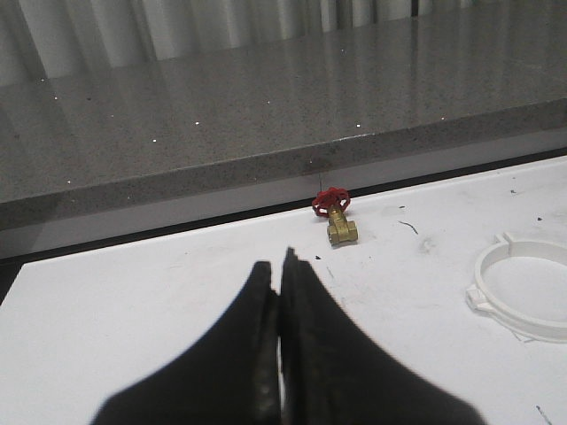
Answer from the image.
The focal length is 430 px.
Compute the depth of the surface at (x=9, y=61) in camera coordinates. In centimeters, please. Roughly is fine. Approximately 107 centimeters
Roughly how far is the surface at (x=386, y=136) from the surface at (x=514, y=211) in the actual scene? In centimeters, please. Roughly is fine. Approximately 18 centimeters
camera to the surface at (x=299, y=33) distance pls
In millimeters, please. Approximately 1128 millimeters
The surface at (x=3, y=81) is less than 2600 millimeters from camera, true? Yes
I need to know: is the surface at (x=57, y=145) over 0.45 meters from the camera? Yes
